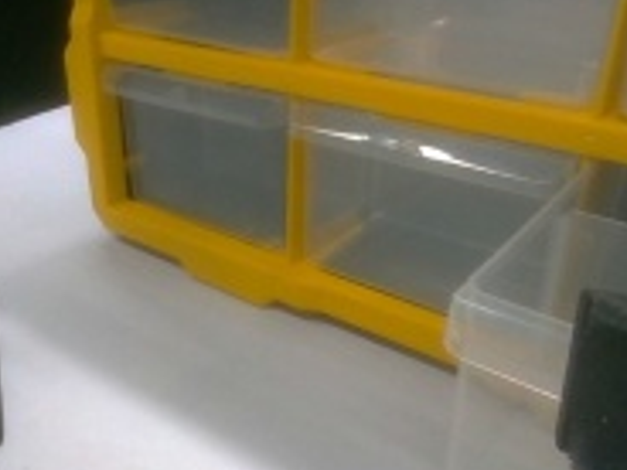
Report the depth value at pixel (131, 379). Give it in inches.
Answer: 12.2 inches
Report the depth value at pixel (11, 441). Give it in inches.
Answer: 10.7 inches
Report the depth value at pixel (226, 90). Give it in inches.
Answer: 13.2 inches
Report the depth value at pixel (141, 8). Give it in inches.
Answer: 14.1 inches
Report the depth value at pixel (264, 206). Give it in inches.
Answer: 14.2 inches
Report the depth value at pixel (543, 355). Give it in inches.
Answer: 6.8 inches
